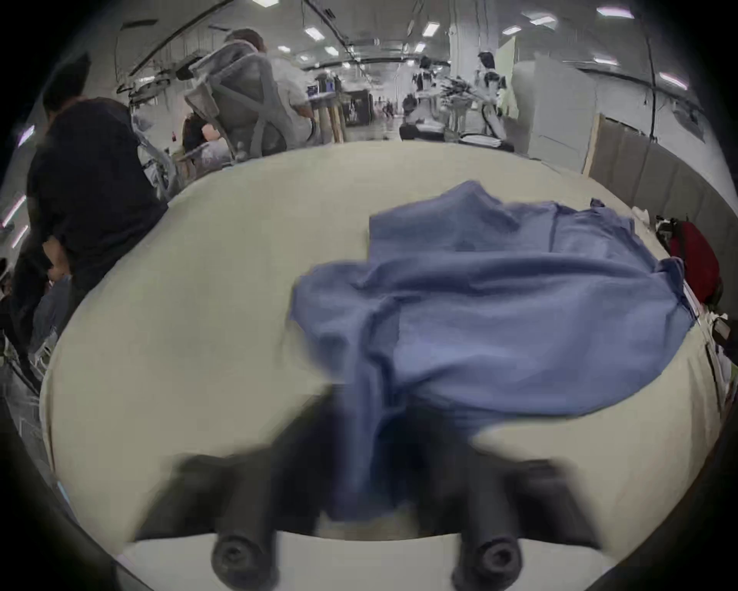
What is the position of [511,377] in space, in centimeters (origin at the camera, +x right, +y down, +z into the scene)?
(8.2, 4.7, 10.4)

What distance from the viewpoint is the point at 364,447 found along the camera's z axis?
8.0 centimetres

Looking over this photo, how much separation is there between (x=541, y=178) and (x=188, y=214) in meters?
0.93

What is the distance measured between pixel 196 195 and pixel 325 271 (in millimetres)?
721

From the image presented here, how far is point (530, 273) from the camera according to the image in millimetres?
142

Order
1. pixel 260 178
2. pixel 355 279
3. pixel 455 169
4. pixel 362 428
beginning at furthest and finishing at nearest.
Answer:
1. pixel 260 178
2. pixel 455 169
3. pixel 355 279
4. pixel 362 428

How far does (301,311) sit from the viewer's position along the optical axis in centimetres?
14.4

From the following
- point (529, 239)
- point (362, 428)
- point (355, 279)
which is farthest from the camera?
point (529, 239)

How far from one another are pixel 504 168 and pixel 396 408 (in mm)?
625

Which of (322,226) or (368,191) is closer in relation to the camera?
(322,226)

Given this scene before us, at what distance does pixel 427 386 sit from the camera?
0.355 ft

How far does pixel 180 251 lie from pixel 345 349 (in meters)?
0.34

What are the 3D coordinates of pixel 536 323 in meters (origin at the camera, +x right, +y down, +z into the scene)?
(0.114, 0.018, 0.121)

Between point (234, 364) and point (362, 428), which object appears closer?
point (362, 428)

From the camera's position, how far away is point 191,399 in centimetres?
11.3

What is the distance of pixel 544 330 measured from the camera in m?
0.12

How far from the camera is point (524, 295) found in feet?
0.45

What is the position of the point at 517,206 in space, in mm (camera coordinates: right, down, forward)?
(170, -103, 201)

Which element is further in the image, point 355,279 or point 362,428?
point 355,279

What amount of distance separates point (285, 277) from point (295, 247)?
0.05 m

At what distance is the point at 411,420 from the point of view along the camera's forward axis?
7.9 cm

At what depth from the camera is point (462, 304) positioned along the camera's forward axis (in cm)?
13.8

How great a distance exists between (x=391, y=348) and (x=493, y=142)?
3039 mm
